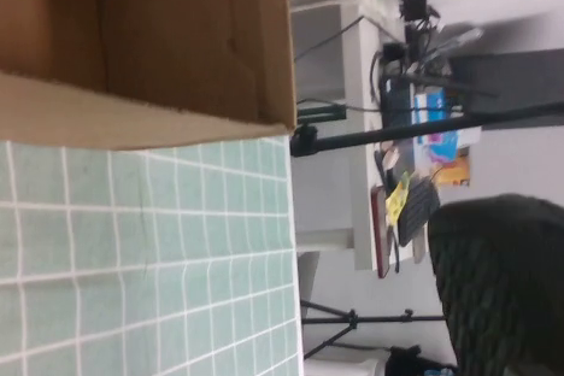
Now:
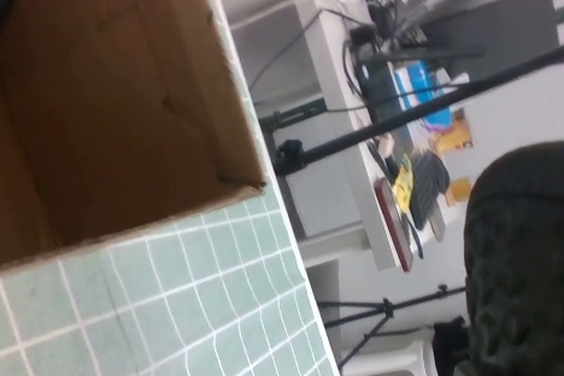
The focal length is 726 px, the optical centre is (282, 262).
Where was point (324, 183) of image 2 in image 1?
[322, 187]
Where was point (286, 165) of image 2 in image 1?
[298, 147]
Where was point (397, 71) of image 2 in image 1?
[417, 95]
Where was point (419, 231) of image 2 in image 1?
[401, 247]
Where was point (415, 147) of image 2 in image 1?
[416, 170]
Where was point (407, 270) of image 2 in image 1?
[382, 277]
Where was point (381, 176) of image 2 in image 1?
[379, 185]
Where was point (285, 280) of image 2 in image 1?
[276, 240]
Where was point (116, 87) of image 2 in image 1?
[195, 19]
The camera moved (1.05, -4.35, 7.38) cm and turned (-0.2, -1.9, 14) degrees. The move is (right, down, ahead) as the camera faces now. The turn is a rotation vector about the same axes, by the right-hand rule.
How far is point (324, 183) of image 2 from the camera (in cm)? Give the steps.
Same point in image 1: (322, 187)
Lens distortion: small
With the camera's turn undone = (322, 187) rotated by (0.2, 1.9, -14) degrees = (326, 174)
Disparity in y = 174 - 183 = -9 px, too small to triangulate
Estimated depth ≈ 255.4 cm
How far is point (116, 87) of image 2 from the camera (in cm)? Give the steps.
Same point in image 1: (195, 19)
Lens distortion: small
With the camera's turn undone = (195, 19) rotated by (0.2, 1.9, -14) degrees = (163, 43)
Disparity in x = 163 - 116 = 47 px
Pixels from centre = 163 - 282 = -119 px
Depth = (focal length * move right - pixels from centre * move ahead) / disparity = (726 * 1.05 - (-119) * 7.38) / 47 = (762.3 - (-878.22)) / 47 = 1640.52 / 47 = 34.9 cm
